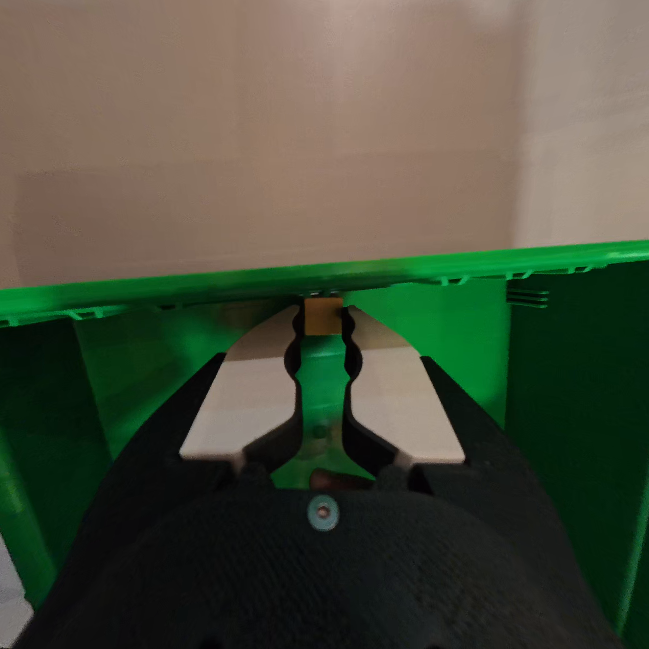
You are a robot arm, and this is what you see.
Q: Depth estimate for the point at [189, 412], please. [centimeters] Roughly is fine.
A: 7 centimeters
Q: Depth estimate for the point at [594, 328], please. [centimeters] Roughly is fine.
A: 13 centimeters
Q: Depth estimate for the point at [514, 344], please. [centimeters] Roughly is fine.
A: 18 centimeters
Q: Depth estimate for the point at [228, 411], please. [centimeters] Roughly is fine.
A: 7 centimeters
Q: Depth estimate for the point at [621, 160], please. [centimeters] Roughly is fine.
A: 17 centimeters
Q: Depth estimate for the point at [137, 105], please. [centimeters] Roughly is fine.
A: 14 centimeters
